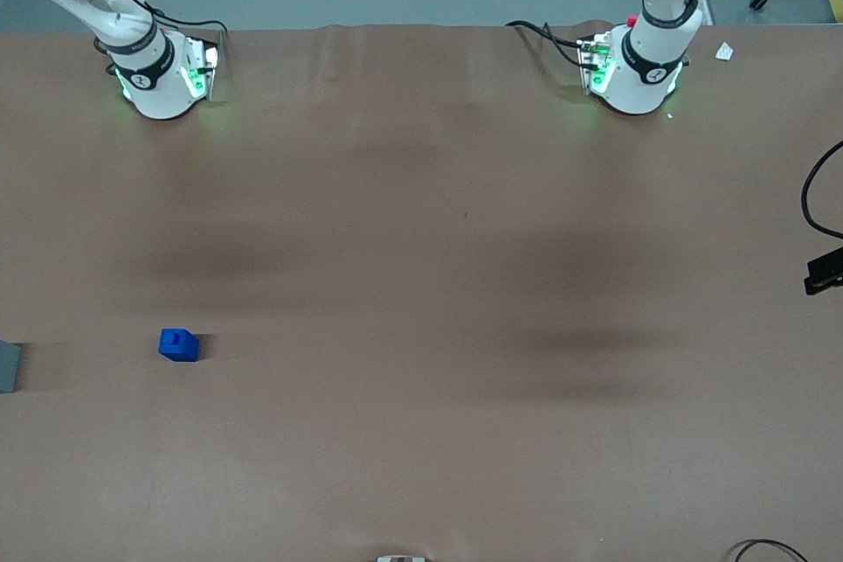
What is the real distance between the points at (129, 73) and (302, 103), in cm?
35.6
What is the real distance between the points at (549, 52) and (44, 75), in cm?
118.1
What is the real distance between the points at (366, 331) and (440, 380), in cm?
17.1
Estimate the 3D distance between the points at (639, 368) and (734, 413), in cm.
18.0
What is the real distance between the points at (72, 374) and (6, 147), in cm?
57.0
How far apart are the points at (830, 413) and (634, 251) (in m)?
0.444
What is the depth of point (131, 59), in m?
1.134
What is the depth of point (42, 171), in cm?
125.7
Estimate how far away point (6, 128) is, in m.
1.298
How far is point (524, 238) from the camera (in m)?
1.180
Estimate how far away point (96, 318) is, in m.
1.137
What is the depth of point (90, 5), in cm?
102.4
